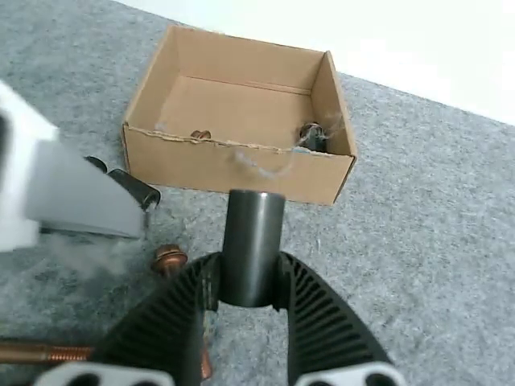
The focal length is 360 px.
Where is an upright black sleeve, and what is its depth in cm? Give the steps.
Position in the image: (252, 240)
Edges: (244, 306), (257, 191)
Span in the image = √((257 - 244)² + (306 - 191)²) = 116 px
Actual span ≈ 3.8 cm
Depth = focal length · actual span / span in the image = 360 · 3.8 / 116 = 11.8 cm
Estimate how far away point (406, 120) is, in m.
0.381
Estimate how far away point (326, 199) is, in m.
0.270
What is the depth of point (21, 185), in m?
0.101
